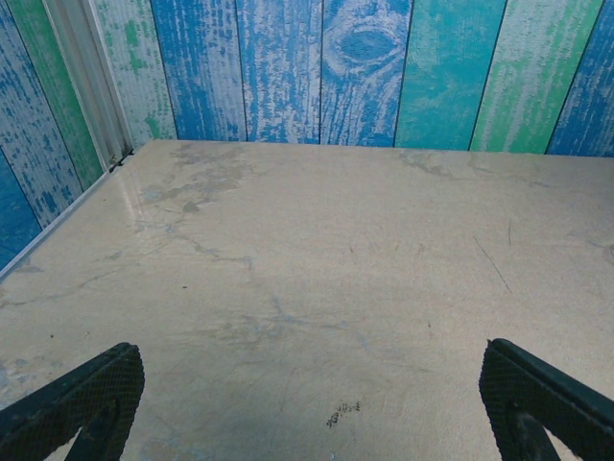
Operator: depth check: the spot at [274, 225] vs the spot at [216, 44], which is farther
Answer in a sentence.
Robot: Of the spot at [274, 225] and the spot at [216, 44], the one with the larger depth is the spot at [216, 44].
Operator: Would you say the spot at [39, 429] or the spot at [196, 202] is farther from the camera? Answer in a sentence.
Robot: In this photo, of the spot at [39, 429] and the spot at [196, 202], the more distant one is the spot at [196, 202].
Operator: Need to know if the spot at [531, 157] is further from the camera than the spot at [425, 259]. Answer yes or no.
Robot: yes
